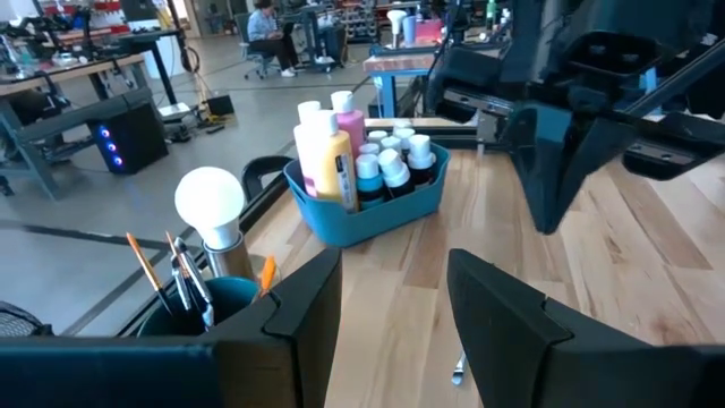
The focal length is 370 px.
The lateral move that lines the hand up with the pink bottle at column 351, row 118 is 3 centimetres to the left.
Lining my fingers up with the blue bin at column 341, row 228 takes a sideways move of 4 centimetres to the left.
Only counting the approach direction, the tall yellow paint bottle at column 333, row 176 is forward of the fingertip plane by 31 centimetres.
In the gripper's forward direction, the gap from the tips to the pink bottle at column 351, row 118 measures 38 centimetres.
Seen from the camera, the blue bin at column 341, row 228 lies at a depth of 44 centimetres.
The lateral shift required before the jaws line up with the tall yellow paint bottle at column 333, row 176 is 5 centimetres to the left.
